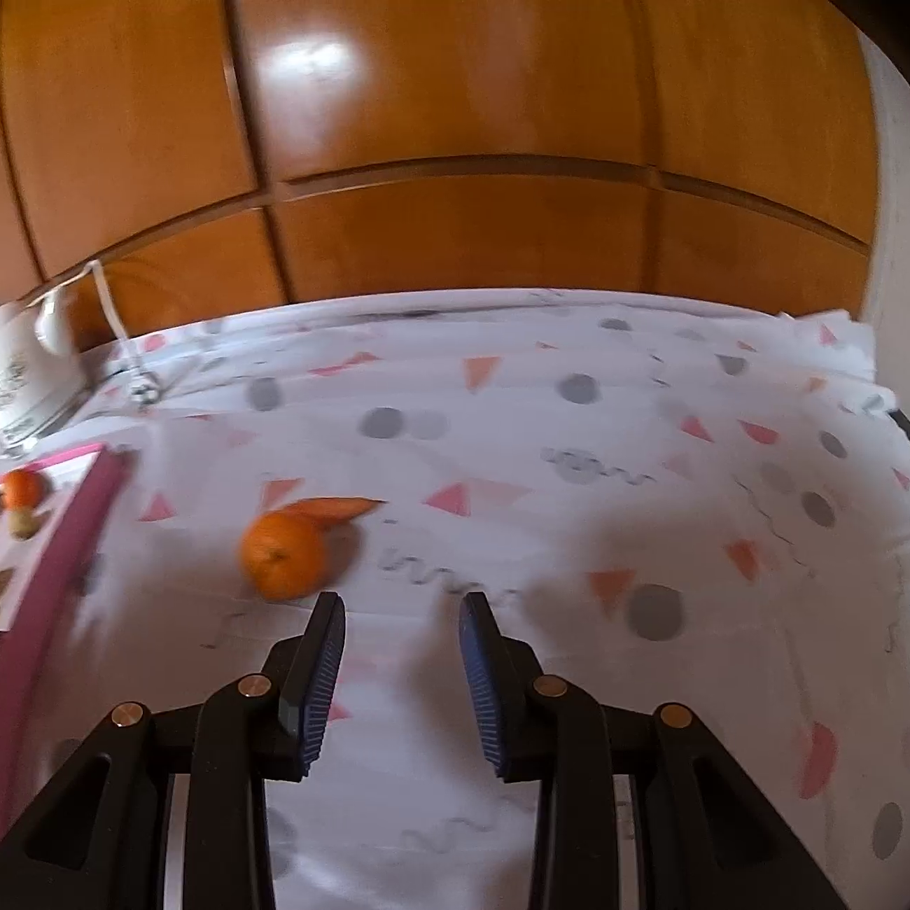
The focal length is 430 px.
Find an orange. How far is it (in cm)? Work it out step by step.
Pixel: (283, 544)
Edge pixels: (280, 512), (285, 599)
Span in pixels = sqrt((285 - 280)^2 + (599 - 512)^2) = 87 px
Actual span ≈ 3.9 cm
Distance from the camera = focal length * actual span / span in pixels = 430 * 3.9 / 87 = 19.3 cm
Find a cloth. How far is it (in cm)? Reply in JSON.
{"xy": [684, 497], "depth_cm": 20.8}
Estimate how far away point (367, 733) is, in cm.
14.5
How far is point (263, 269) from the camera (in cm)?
40.7
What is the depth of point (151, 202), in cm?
34.4
